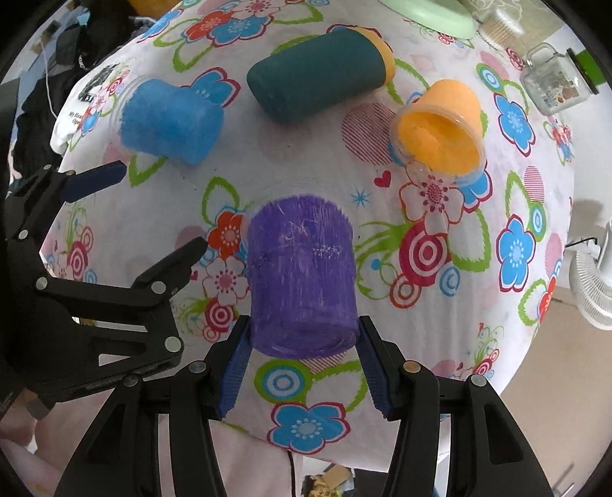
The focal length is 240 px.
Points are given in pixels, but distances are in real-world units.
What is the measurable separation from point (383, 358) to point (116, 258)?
0.258 meters

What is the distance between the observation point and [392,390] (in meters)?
0.065

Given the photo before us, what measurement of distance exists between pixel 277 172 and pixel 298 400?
20.9 centimetres

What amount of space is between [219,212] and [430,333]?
8.58 inches

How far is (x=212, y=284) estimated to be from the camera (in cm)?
19.1

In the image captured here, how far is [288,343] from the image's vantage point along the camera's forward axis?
4.08 inches

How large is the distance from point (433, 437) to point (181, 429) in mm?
65

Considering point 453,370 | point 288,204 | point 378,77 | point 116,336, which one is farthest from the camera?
point 453,370

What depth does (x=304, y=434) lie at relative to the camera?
0.205 metres

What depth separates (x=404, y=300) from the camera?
18.9 cm

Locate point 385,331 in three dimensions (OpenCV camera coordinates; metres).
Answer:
(0.072, 0.061, 0.192)

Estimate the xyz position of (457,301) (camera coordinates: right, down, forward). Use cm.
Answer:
(14.6, 3.7, 18.8)

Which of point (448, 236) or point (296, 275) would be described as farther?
point (448, 236)

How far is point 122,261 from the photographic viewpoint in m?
0.192

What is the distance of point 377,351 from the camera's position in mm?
83

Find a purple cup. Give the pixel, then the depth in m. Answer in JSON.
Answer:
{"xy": [300, 278], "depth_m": 0.098}

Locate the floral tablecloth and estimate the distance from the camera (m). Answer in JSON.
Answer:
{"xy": [420, 344], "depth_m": 0.193}

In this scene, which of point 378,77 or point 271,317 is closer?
point 271,317

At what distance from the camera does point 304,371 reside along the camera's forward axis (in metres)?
0.197
